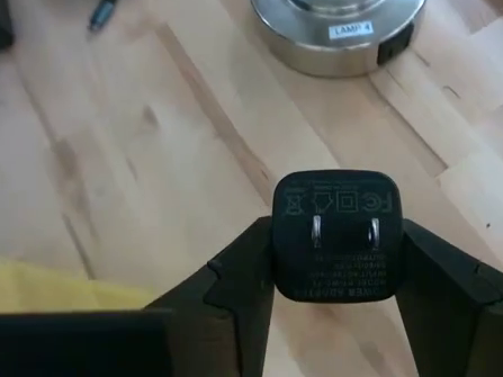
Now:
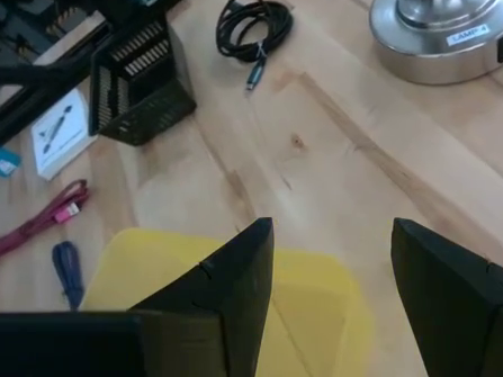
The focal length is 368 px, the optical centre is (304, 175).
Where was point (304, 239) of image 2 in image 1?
[145, 238]
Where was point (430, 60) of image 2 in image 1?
[310, 50]
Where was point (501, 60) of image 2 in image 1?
[380, 62]
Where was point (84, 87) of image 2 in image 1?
out of view
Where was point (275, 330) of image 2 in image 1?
hidden
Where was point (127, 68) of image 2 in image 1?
out of view
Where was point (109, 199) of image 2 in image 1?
out of view
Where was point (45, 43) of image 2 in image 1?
out of view
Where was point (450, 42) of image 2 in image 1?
[332, 34]
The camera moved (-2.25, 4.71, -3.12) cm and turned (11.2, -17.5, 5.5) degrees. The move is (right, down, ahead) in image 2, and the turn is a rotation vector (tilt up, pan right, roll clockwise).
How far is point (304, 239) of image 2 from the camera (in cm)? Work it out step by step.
Same point in image 1: (145, 238)
Lens distortion: small
With the camera's turn undone = (145, 238) rotated by (-11.2, 17.5, -5.5) degrees = (271, 318)
Parallax in y = 318 - 239 = 79 px
Pixels from centre = 318 - 175 = 143 px
Depth = (focal length × move down - pixels from centre × move ahead) / parallax = (368 × 4.71 - 143 × (-3.12)) / 79 = (1733.28 - (-446.16)) / 79 = 2179.44 / 79 = 27.6 cm
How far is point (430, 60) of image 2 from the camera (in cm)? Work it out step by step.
Same point in image 1: (310, 50)
Lens distortion: small
With the camera's turn undone = (310, 50) rotated by (-11.2, 17.5, -5.5) degrees = (415, 117)
Parallax in y = 117 - 60 = 57 px
Pixels from centre = 117 - 175 = -58 px
Depth = (focal length × move down - pixels from centre × move ahead) / parallax = (368 × 4.71 - (-58) × (-3.12)) / 57 = (1733.28 - 180.96) / 57 = 1552.32 / 57 = 27.2 cm
